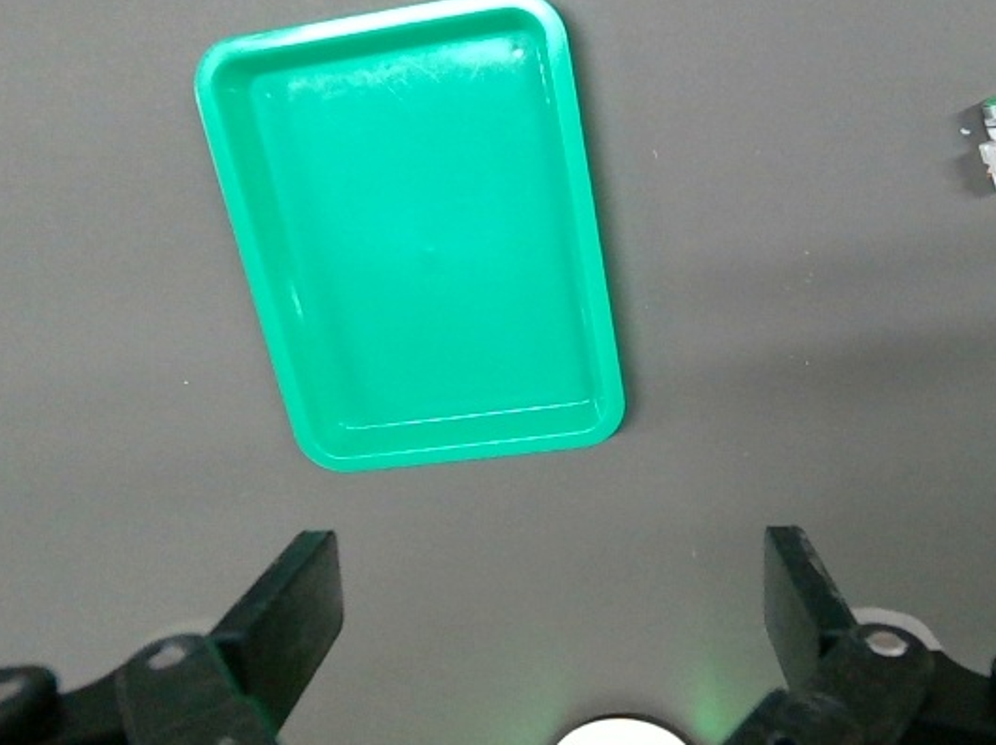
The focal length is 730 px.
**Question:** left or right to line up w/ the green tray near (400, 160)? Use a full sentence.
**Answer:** To center on the green tray near (400, 160), the arm must translate left.

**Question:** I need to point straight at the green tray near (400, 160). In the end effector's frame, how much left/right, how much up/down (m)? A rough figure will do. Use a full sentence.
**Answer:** Aligning the claw with the green tray near (400, 160) in gripper coordinates takes 0.14 metres to the left and 0.13 metres up.

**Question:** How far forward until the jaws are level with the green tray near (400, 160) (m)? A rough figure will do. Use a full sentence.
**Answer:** To be level with the green tray near (400, 160), the gripper must still advance 0.39 metres.

